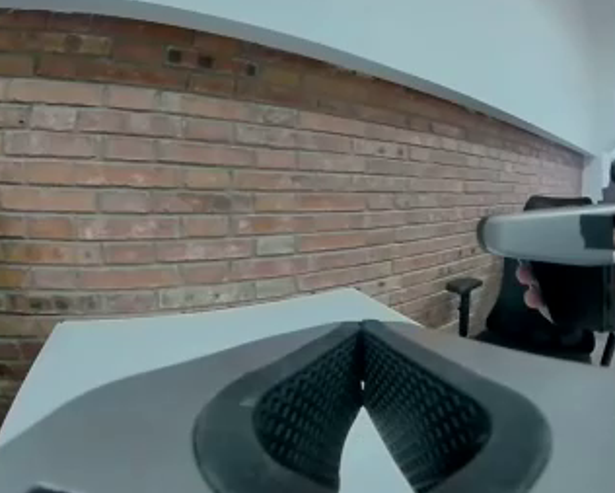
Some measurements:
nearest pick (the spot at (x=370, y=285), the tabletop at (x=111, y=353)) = tabletop at (x=111, y=353)
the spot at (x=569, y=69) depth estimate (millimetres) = 1322
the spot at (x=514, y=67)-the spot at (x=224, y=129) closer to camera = spot at (x=224, y=129)
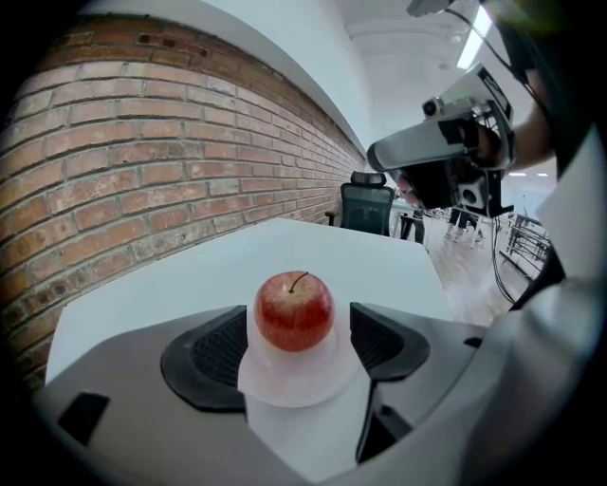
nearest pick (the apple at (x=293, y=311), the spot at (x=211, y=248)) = apple at (x=293, y=311)
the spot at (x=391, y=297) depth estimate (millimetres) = 200
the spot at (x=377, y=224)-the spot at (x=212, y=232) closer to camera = spot at (x=212, y=232)
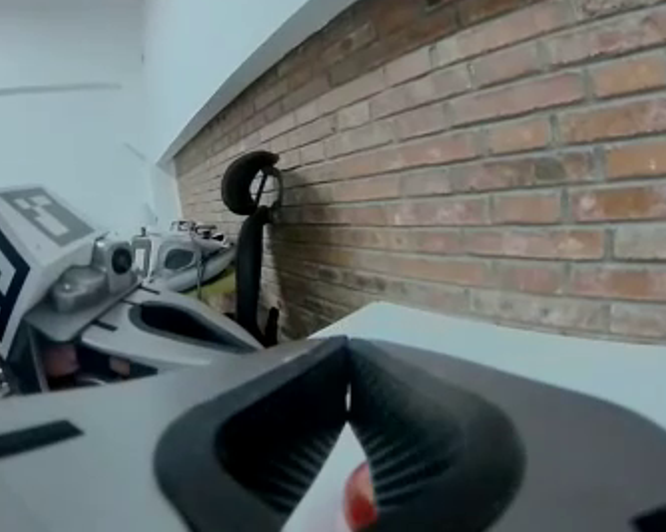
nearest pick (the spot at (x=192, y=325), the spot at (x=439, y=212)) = spot at (x=192, y=325)
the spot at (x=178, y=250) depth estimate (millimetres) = 1022
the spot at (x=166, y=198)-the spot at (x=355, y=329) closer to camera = spot at (x=355, y=329)
